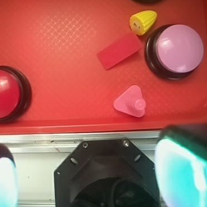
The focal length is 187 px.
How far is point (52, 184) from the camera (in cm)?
28.6
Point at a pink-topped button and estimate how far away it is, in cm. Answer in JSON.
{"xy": [177, 50], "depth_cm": 26.8}
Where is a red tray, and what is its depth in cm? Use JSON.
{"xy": [46, 12], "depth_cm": 30.6}
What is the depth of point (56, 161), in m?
0.29
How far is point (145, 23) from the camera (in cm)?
27.6
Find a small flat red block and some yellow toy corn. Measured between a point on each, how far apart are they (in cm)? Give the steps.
Small flat red block: at (119, 51), depth ≈ 28.9 cm
Yellow toy corn: at (142, 21), depth ≈ 27.3 cm
Offset across the image ≈ 5.3 cm
Depth offset = 28.9 - 27.3 = 1.6 cm
Distance = √(offset across the image² + depth offset²) = √(5.3² + 1.6²) = 5.5 cm
